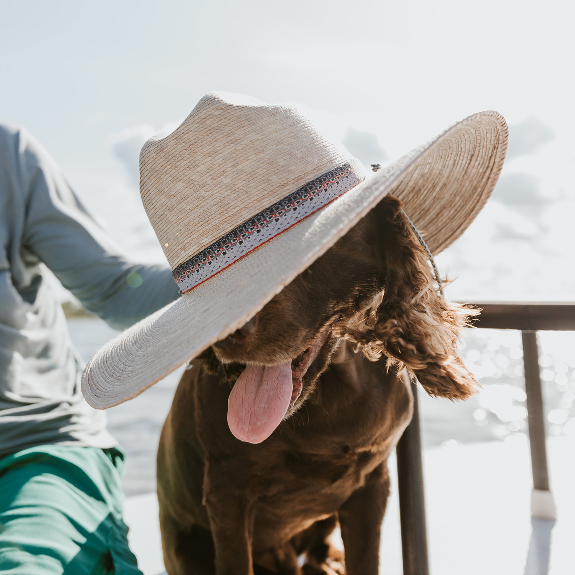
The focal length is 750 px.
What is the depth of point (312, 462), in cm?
79.1
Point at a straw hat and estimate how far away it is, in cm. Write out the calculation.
Pixel: (271, 218)
Edges: (82, 380), (496, 112)
Apparent size = √((496 − 82)² + (380 − 112)²) = 493 px
Physical size ≈ 42.0 cm
Depth = focal length × physical size ÷ apparent size = 750 × 42.0 ÷ 493 = 63.9 cm
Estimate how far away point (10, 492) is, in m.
0.780
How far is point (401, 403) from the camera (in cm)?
83.8
